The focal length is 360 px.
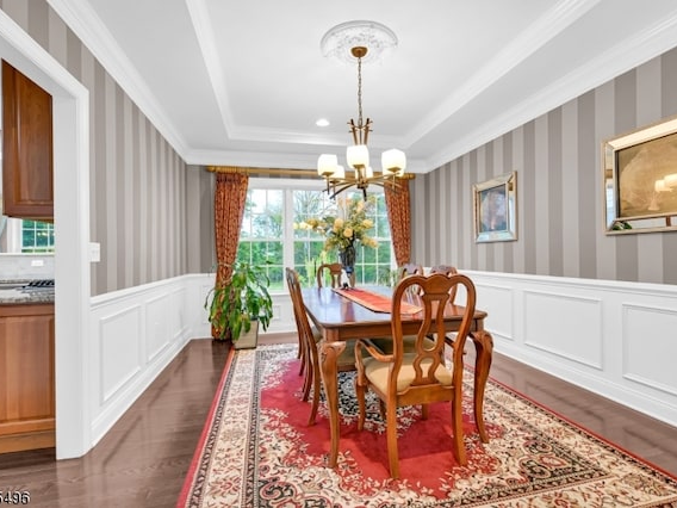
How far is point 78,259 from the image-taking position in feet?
6.78

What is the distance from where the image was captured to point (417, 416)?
7.97ft

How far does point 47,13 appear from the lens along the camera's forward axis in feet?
6.13

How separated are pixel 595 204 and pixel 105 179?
3.73 m

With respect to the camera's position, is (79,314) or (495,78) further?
(495,78)

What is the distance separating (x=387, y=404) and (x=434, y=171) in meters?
4.31

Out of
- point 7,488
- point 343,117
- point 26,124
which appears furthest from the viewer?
point 343,117

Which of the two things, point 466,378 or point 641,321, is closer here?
point 641,321

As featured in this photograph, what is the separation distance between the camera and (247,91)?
351 cm

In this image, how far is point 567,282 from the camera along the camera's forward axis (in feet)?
10.0

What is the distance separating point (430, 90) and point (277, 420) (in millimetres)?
3239

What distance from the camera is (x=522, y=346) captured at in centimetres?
359

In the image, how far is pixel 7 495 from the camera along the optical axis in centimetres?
171

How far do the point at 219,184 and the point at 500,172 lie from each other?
358 centimetres

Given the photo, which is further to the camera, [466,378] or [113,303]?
[466,378]

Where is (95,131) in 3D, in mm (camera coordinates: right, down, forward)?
(-1577, -796, 2356)

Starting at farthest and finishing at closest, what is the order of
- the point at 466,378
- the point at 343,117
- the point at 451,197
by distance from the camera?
the point at 451,197, the point at 343,117, the point at 466,378

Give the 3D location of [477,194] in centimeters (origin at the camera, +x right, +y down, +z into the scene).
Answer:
(170, -72, 432)

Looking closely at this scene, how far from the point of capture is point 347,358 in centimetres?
239

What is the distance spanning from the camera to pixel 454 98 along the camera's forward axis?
362 centimetres

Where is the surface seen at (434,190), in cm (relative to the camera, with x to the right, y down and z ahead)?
(146, -97, 537)

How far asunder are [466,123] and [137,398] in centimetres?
419

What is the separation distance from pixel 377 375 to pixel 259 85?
2.85m
